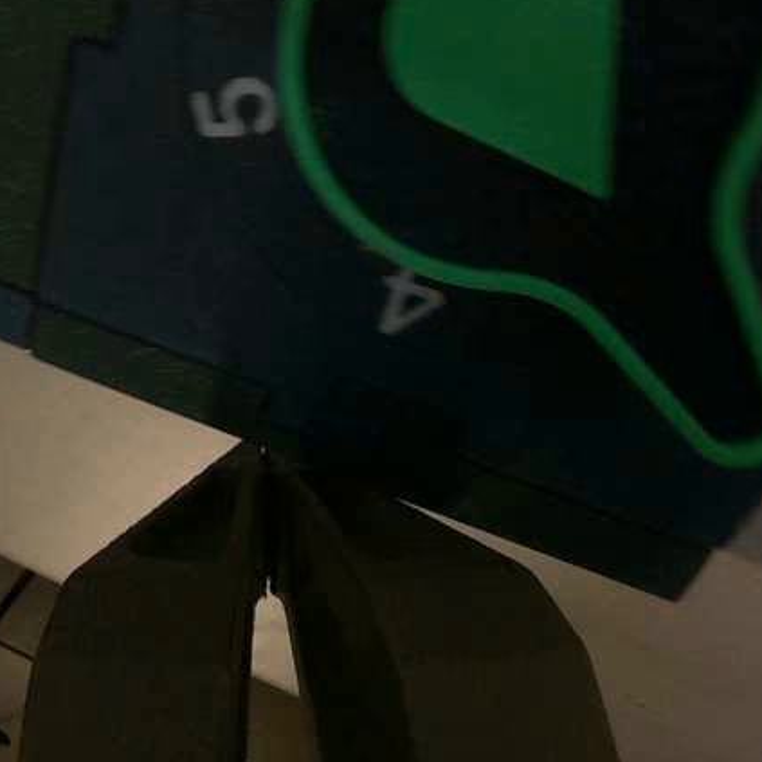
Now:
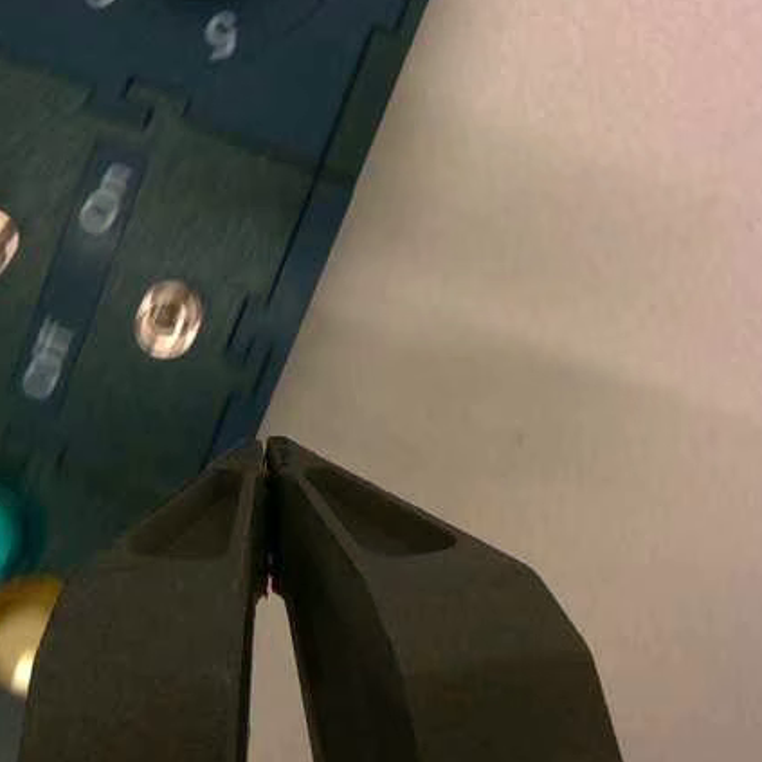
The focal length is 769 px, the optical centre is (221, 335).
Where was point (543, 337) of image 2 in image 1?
out of view
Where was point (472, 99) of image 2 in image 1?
out of view
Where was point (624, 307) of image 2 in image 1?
out of view
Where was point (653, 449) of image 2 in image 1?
out of view
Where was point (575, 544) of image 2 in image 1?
out of view
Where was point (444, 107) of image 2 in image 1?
out of view
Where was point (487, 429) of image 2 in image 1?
out of view
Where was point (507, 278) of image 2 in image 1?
out of view
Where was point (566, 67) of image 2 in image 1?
out of view
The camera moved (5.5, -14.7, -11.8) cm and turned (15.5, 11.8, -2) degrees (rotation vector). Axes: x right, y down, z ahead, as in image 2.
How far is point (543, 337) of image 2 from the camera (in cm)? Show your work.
In image 1: out of view, so can't triangulate
Estimated depth ≈ 23.4 cm
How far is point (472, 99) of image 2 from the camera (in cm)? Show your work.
In image 1: out of view, so can't triangulate
Estimated depth ≈ 23.0 cm
